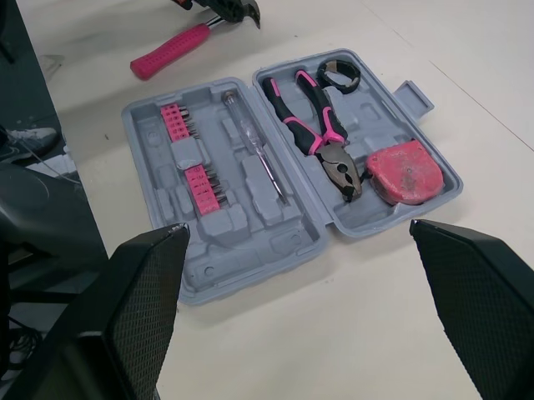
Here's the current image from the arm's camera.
Suppose the pink bit strip gets packed so it sits right over the black tape roll. In the photo, does the pink bit strip move left or right?
Answer:
right
If I put my fingers on the right side of the pink bit strip, from the camera's view, are they between the pink bit strip and the red tape measure?
Answer:
yes
Taking max over x of the image's centre point and the red tape measure, which would be picked, the centre or the object?
Answer:
the object
